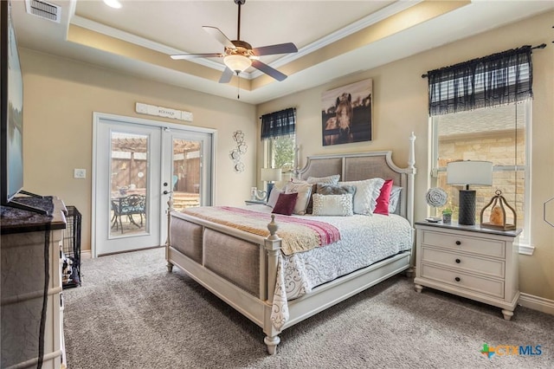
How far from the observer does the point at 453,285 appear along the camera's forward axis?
2.56 metres

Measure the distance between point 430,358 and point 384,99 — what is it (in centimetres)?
299

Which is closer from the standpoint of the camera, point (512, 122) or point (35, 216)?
point (35, 216)

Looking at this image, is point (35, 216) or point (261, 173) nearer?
point (35, 216)

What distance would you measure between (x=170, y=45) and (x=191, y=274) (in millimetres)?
3079

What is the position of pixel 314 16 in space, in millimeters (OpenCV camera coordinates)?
(425, -1901, 3033)

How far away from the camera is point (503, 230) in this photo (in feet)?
7.73

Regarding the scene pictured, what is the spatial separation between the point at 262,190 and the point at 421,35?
369cm

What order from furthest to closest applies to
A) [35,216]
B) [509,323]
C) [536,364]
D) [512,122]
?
[512,122], [509,323], [536,364], [35,216]

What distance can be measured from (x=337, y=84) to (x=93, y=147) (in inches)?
145

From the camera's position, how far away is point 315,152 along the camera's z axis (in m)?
4.54

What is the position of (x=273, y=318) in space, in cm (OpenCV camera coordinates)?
(-3, 87, 174)

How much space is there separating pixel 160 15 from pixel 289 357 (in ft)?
11.7

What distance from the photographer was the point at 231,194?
532cm

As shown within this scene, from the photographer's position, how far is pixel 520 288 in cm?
255

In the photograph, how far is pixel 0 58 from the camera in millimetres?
950

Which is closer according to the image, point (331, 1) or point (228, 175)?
point (331, 1)

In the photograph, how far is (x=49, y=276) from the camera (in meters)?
1.00

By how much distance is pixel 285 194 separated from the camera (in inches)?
126

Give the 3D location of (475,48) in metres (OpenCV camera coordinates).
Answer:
(2.13, -1.46, 2.87)

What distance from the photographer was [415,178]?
3328 mm

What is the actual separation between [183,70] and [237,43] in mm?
1887

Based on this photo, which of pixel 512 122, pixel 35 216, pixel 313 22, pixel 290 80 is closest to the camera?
pixel 35 216
